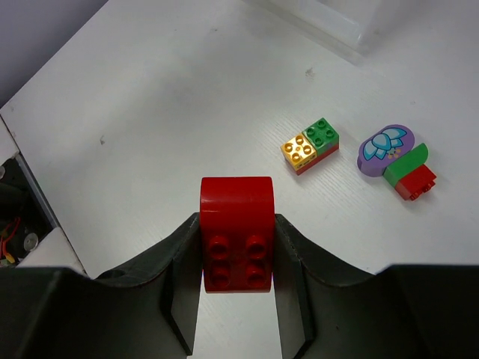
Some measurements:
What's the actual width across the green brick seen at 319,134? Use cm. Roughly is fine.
The green brick seen at 319,134: about 3 cm.
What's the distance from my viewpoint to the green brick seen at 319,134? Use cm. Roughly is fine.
Approximately 35 cm.
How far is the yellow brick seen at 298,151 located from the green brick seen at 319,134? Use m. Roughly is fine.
Best guess: 0.03 m.
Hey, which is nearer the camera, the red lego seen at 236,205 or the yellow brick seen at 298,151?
Looks like the red lego.
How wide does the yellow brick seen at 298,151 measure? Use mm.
About 32 mm across.
